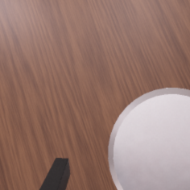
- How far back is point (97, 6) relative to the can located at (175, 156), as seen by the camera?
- 0.14 m
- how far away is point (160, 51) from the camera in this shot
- 0.26 m
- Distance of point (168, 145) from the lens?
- 0.15 m
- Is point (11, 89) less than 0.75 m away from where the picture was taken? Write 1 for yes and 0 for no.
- 1
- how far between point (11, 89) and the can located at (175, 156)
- 0.21 m
